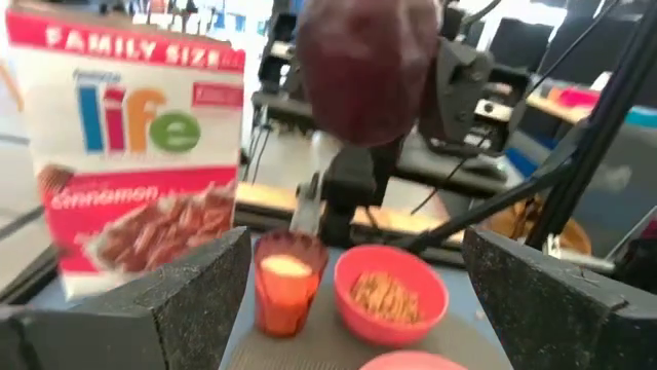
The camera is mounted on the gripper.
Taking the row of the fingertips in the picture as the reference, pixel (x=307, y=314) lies below it.
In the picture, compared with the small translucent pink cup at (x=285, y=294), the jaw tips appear higher.
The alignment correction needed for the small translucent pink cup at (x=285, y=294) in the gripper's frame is 6.1 cm left and 17.9 cm down.
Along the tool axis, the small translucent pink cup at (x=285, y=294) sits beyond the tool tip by 20.7 cm.
